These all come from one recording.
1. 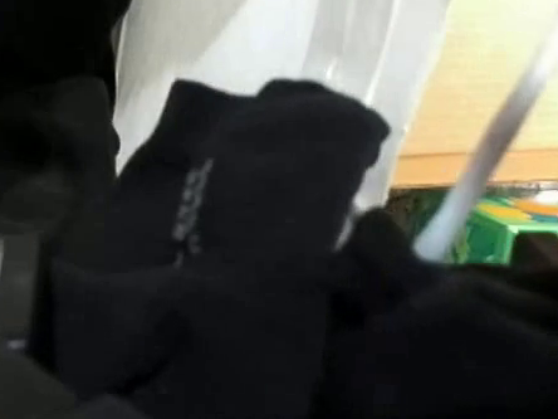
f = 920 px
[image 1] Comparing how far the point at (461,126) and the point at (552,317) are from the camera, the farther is the point at (461,126).
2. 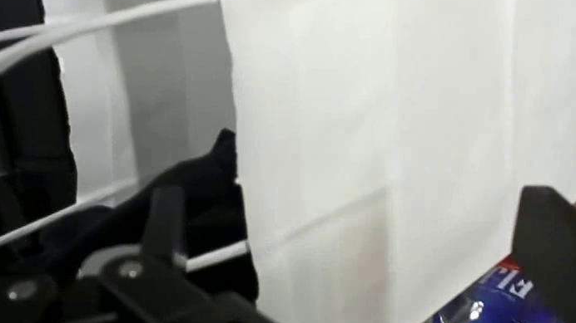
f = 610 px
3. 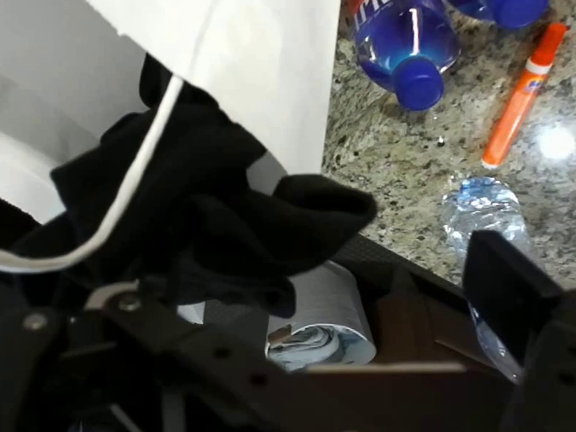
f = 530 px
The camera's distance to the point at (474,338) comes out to 220.4 cm.
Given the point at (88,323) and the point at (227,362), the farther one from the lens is the point at (88,323).
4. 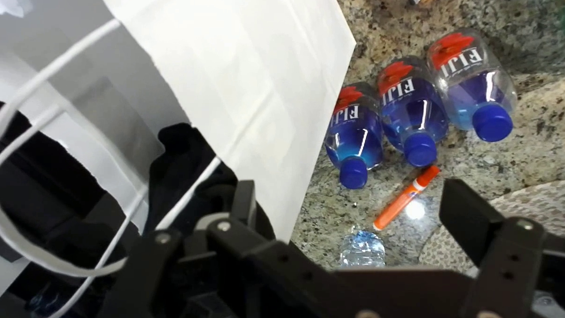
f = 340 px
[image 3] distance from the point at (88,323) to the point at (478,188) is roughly 44.9 cm
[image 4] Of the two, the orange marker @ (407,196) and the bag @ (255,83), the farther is the orange marker.
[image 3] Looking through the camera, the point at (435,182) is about 51.3 cm away.
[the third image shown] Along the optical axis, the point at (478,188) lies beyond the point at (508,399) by 40.9 cm.
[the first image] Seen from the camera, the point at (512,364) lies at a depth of 13.8 cm.
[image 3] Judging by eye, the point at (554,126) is 46.8 cm from the camera.
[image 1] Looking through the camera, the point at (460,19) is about 60.0 cm away.
